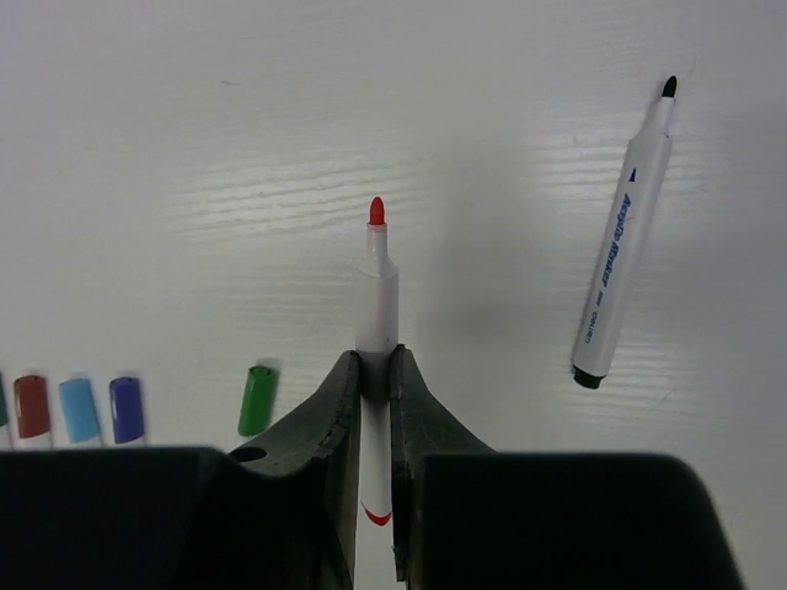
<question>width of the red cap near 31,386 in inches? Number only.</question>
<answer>0.6</answer>
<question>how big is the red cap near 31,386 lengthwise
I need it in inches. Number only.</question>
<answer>1.3</answer>
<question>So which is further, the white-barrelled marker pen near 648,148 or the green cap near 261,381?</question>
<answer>green cap</answer>
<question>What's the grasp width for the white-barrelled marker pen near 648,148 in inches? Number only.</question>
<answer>0.5</answer>
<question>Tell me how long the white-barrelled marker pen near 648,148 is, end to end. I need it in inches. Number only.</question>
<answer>4.4</answer>
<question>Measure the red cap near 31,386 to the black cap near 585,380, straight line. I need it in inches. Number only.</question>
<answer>10.4</answer>
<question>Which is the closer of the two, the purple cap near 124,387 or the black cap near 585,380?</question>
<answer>black cap</answer>
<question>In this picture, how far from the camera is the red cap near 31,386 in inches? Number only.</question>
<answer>9.6</answer>
